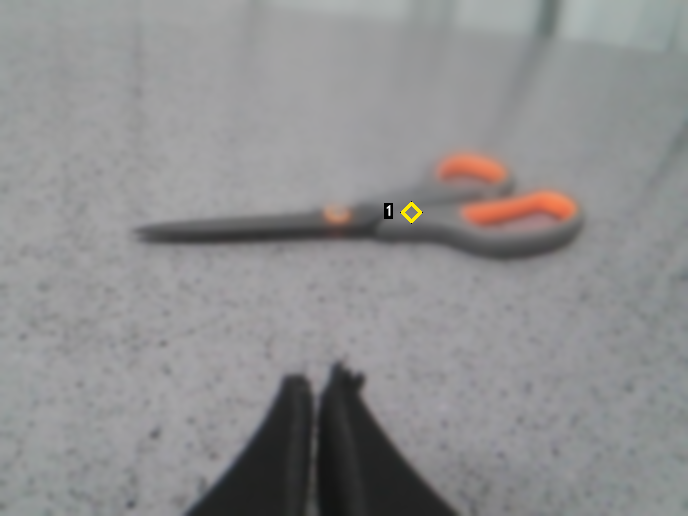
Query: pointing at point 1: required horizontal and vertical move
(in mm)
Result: 42 mm right, then 2 mm up
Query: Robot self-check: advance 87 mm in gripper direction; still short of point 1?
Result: Yes
